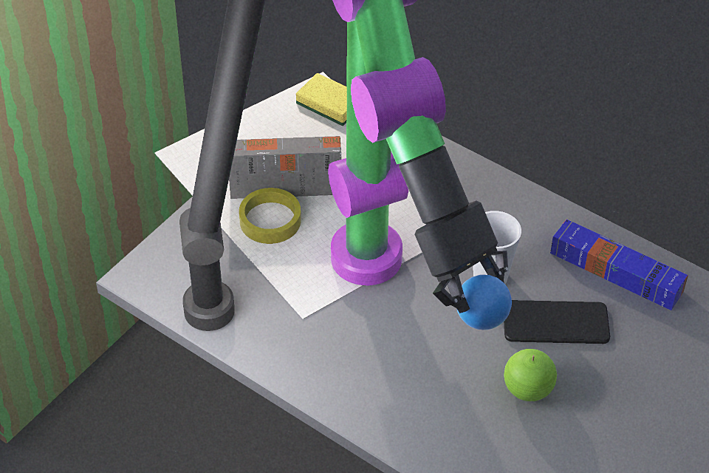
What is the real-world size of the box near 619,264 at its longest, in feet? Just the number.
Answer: 0.7
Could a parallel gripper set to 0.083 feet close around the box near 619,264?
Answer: No
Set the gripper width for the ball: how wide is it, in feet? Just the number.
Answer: 0.2
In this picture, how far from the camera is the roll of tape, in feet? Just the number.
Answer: 7.2
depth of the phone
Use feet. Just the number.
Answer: 6.9
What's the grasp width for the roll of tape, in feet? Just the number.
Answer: 0.3
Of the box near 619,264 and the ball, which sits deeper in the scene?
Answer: box
